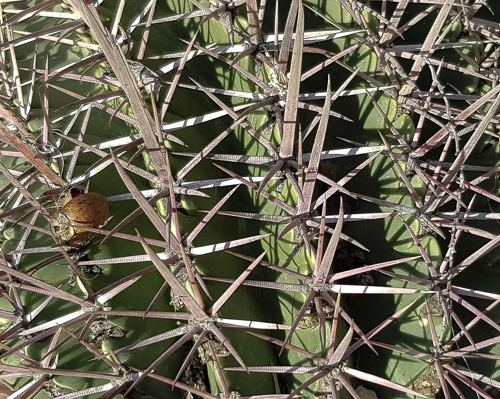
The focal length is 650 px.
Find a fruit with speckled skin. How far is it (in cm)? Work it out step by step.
Pixel: (79, 216)
Edges: (54, 236), (105, 197)
Size in pixels = √((105 - 54)² + (236 - 197)²) = 64 px
Actual size ≈ 2.6 cm
Depth = focal length × actual size / size in pixels = 650 × 2.6 / 64 = 26.4 cm
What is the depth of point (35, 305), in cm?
28.7
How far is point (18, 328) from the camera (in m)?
0.28
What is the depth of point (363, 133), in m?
0.30
